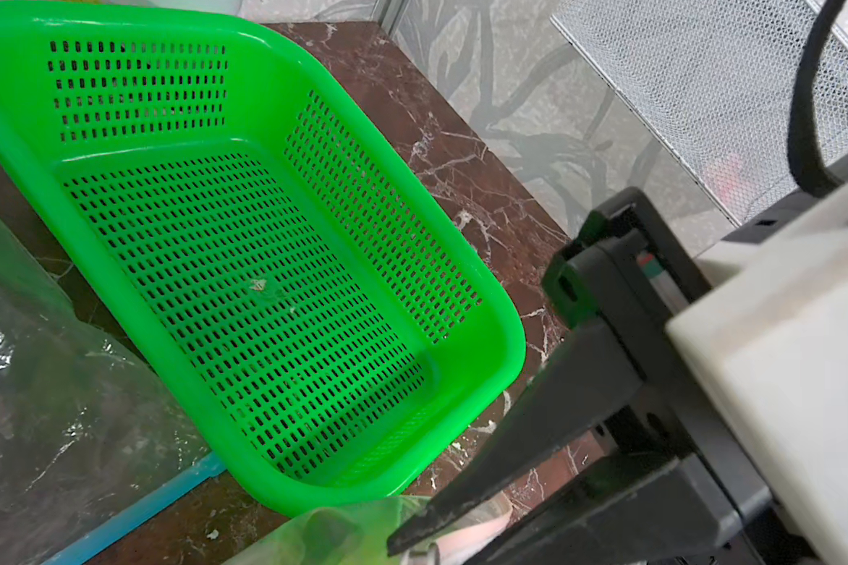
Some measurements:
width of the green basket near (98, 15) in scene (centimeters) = 37.9
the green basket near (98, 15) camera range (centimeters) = 33.7
